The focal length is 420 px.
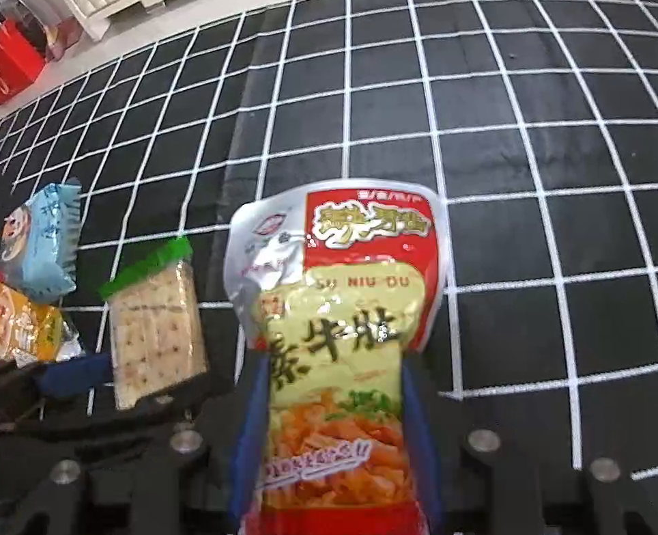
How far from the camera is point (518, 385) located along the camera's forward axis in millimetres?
163

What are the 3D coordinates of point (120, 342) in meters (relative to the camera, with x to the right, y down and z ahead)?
(-0.112, 0.041, 0.203)

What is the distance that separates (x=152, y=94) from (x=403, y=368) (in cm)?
32.9

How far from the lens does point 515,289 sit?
180 millimetres

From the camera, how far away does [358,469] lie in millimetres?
96

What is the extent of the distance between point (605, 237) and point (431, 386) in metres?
0.14

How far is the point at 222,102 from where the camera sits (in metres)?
0.29

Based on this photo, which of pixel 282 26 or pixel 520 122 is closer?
pixel 520 122

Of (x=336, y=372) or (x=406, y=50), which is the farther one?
(x=406, y=50)

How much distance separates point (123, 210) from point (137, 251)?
0.04 meters

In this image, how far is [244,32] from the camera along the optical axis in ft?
1.06

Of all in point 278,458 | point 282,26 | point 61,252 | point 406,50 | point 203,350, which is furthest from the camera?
point 282,26

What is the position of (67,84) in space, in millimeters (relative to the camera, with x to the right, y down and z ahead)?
(-314, -217, 395)

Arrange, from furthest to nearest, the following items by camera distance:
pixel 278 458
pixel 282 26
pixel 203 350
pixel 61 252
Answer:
pixel 282 26 > pixel 61 252 > pixel 203 350 > pixel 278 458

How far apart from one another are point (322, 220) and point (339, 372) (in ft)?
0.17

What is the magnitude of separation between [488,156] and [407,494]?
0.18m

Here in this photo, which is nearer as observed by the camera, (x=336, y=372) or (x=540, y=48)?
(x=336, y=372)

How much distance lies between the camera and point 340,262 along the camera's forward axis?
12.4 centimetres

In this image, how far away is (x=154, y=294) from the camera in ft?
0.68

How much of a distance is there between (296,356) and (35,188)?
14.22 inches

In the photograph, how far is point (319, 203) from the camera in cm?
14.2

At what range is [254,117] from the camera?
0.27m

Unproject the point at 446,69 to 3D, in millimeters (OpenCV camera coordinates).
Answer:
(77, -128, 243)
